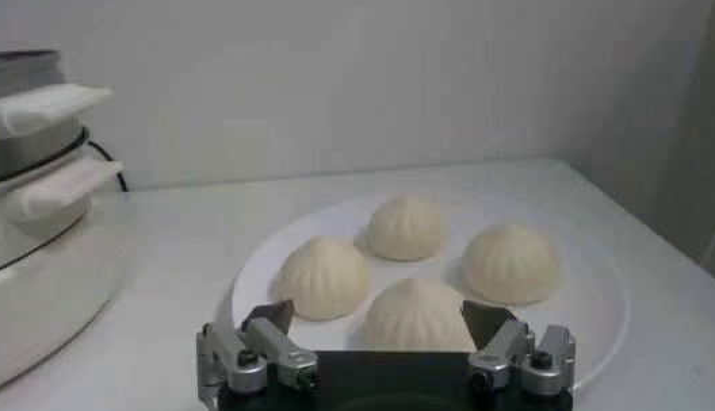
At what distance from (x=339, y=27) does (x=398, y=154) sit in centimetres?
19.0

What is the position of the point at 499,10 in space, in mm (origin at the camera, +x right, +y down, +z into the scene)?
(174, -241, 543)

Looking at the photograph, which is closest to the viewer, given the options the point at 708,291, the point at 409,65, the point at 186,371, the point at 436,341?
the point at 436,341

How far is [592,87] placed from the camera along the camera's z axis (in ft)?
1.951

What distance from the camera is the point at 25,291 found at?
1.037 feet

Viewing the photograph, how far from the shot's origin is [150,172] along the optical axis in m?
0.618

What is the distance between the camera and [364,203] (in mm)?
505

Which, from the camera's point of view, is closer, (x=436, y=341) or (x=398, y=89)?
(x=436, y=341)

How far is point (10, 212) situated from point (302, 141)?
0.367m

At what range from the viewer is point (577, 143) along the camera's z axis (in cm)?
63.5

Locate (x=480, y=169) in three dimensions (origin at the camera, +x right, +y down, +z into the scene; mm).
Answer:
(178, -52, 645)

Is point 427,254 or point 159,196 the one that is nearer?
point 427,254

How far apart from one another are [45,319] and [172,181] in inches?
12.61

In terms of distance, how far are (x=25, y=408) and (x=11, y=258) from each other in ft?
0.342

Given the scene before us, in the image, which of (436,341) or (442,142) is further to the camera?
(442,142)

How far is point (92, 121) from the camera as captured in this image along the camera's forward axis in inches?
22.45

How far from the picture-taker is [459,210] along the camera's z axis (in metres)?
0.500

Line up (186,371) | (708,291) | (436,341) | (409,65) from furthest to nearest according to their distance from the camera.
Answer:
(409,65) → (708,291) → (186,371) → (436,341)

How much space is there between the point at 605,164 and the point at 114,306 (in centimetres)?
65.8

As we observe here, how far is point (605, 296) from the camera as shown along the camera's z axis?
1.118ft

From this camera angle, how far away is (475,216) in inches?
19.15

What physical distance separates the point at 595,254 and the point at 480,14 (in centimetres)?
32.6

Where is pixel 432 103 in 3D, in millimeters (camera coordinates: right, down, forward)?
(101, -138, 598)
